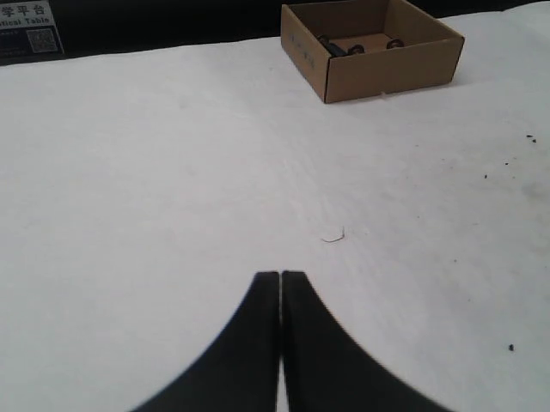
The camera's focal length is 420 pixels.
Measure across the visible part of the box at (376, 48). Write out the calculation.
Real size ≈ 18.8 cm
Edge pixels: (288, 54), (463, 43)
Apparent size = √((463 - 288)² + (54 - 43)²) = 175 px
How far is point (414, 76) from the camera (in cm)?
44.3
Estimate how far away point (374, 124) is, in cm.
40.5
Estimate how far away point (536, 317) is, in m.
0.250
